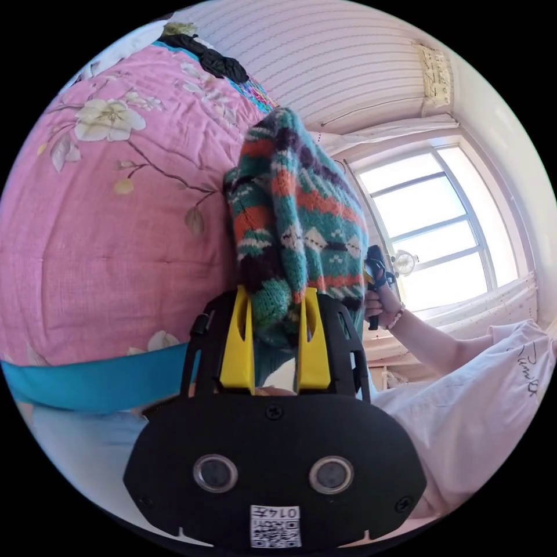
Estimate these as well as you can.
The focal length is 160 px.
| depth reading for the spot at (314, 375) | 6.5 cm. |
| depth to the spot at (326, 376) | 6.4 cm. |
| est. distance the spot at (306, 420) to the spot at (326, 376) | 2.4 cm. |
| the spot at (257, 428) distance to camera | 4.1 cm. |
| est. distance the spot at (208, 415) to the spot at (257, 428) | 1.8 cm. |
